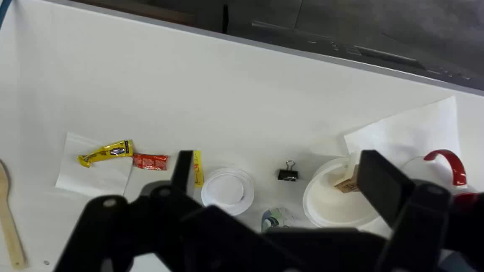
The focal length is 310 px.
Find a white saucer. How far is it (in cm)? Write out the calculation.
Pixel: (228, 191)
Opposite edges: (205, 181), (253, 198)
Size in the image = sqrt((253 - 205)^2 + (198 - 181)^2) = 51 px
Actual size: about 9.4 cm
Depth = focal length * actual size / size in the image = 310 * 9.4 / 51 = 57.1 cm
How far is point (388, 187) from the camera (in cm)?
13.3
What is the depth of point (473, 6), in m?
1.137
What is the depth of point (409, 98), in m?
0.483
